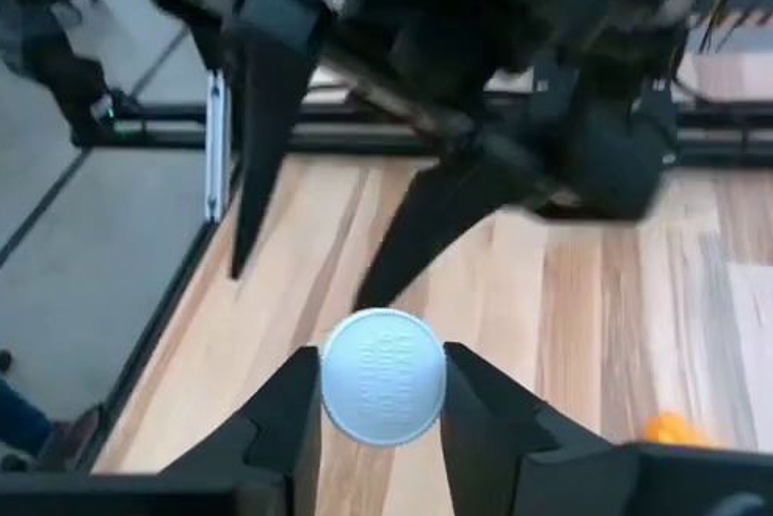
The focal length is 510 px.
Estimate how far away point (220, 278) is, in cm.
50.7
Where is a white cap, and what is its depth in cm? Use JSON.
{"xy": [381, 353], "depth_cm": 10.3}
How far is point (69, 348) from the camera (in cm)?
148.0
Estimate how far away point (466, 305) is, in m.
0.427
